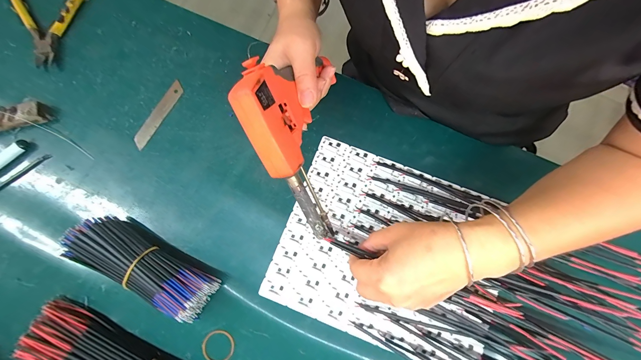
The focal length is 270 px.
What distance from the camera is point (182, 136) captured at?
1.100 feet

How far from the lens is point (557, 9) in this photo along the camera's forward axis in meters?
0.144

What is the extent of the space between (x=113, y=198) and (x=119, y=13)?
24.6cm

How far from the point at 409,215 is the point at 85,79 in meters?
0.429

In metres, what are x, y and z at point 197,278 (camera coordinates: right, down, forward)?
(-0.127, 0.102, 0.283)

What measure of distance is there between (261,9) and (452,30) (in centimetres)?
133.0

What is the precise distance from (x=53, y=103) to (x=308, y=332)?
411 millimetres

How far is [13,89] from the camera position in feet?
1.085

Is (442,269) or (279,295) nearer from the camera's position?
(442,269)

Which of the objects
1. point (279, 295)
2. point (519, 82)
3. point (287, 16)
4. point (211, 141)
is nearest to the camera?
point (519, 82)

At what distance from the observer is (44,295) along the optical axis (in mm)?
302

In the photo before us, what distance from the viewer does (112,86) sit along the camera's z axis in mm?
345

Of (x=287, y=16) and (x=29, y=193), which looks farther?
(x=29, y=193)

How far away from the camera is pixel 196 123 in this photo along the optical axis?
0.340m

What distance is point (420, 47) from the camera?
0.654ft

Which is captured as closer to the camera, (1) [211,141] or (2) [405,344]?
(2) [405,344]

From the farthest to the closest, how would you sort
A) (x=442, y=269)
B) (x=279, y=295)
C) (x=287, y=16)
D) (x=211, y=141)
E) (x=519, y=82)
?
(x=211, y=141)
(x=279, y=295)
(x=287, y=16)
(x=442, y=269)
(x=519, y=82)

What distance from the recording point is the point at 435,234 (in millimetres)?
224

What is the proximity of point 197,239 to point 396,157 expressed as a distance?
252 mm

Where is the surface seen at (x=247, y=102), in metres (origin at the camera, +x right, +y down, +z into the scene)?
(-0.055, -0.059, 0.208)

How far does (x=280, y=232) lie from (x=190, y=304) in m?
0.112

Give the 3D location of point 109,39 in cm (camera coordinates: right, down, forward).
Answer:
(-27.3, -18.1, 35.3)

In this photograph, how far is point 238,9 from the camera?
1.267 metres
